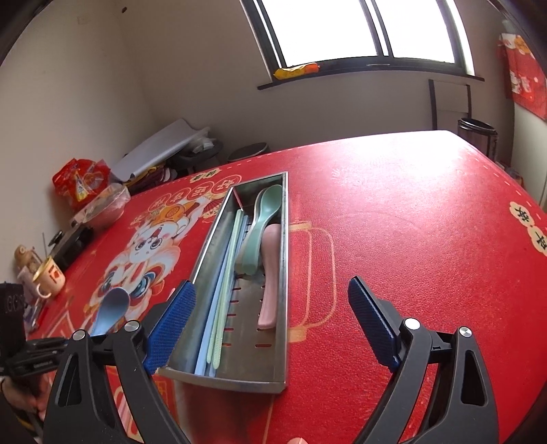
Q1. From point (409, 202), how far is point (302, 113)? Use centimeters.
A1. 103.1

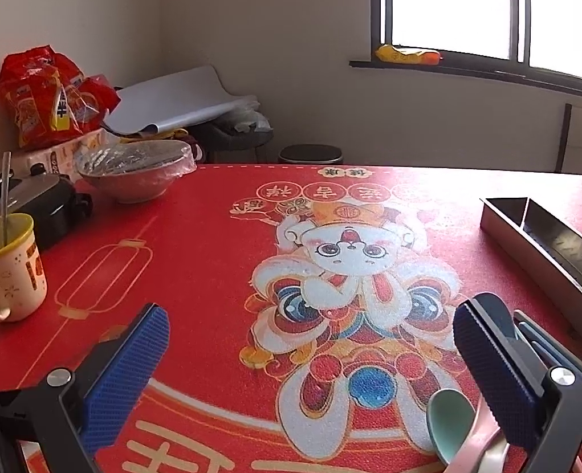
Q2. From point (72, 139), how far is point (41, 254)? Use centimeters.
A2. 34.7

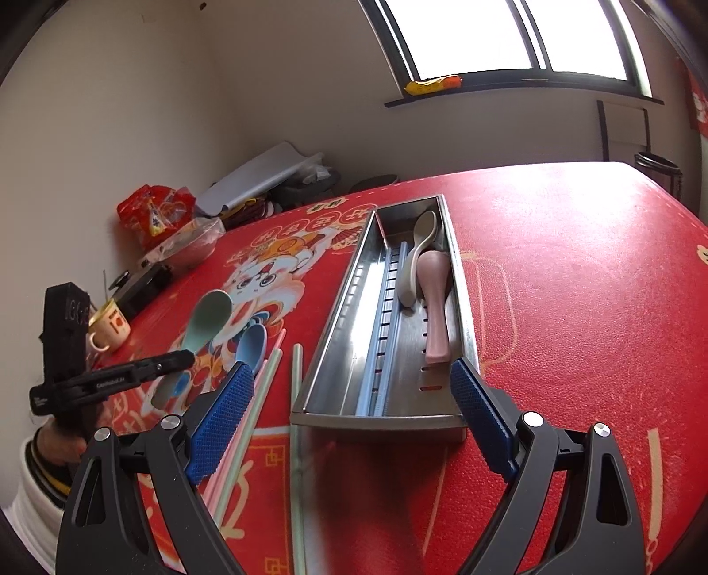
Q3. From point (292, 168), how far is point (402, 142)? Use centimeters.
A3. 50.7

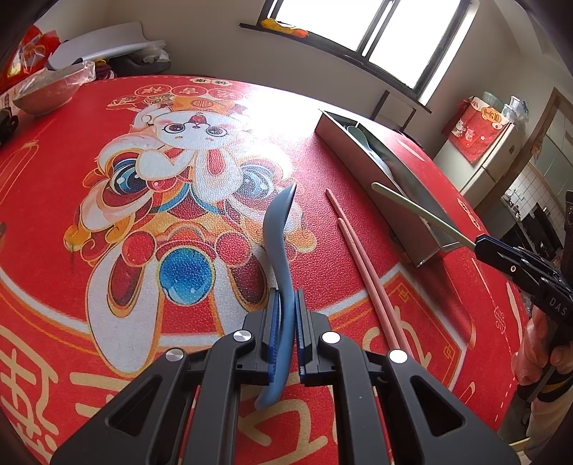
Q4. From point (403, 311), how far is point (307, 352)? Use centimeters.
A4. 12.7

